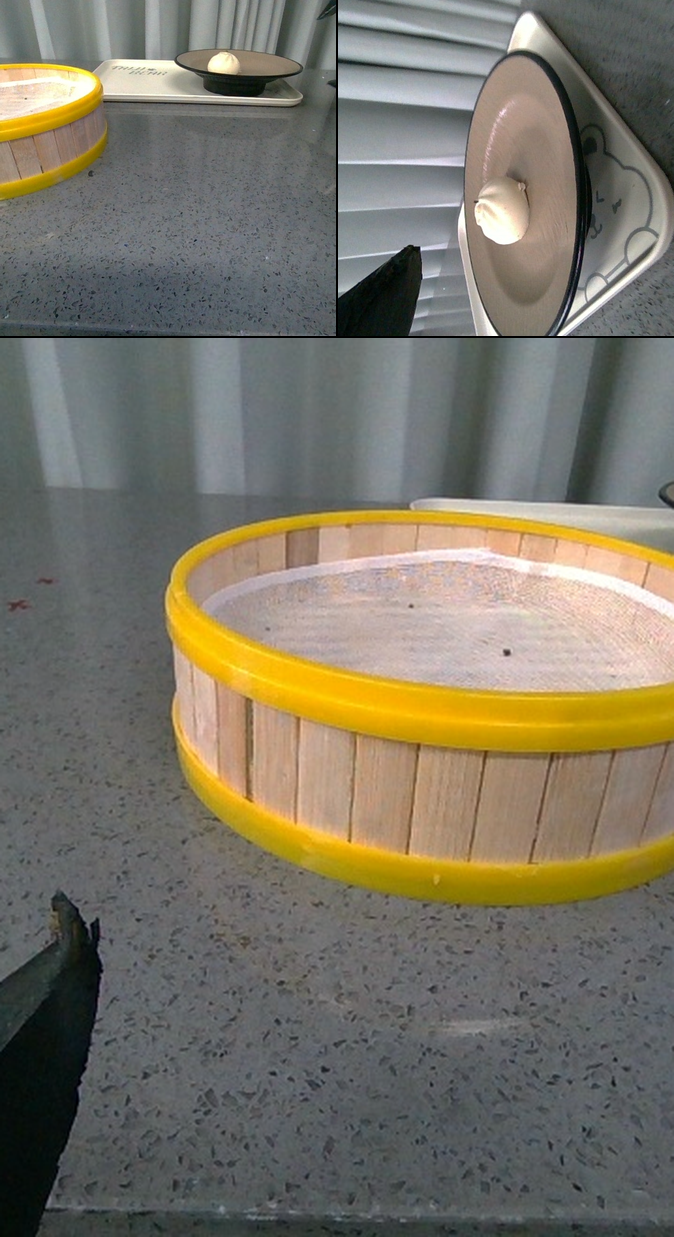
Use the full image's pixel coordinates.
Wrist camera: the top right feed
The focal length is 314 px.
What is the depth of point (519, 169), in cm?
27.0
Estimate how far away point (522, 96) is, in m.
0.233
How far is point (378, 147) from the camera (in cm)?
42.9
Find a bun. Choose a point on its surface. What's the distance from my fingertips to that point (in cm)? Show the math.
Where the fingertips would meet: pixel (539, 255), depth: about 10.0 cm
Bun: pixel (500, 210), depth: about 24.0 cm
Forward = object depth - fingertip depth = 24.0 - 10.0 = 14.0 cm
Right of the fingertips: about -1.9 cm
Down from the fingertips: about -0.3 cm
Distance = sqrt(forward^2 + right^2 + down^2) = sqrt(14.0^2 + (-1.9)^2 + (-0.3)^2) = 14.1 cm
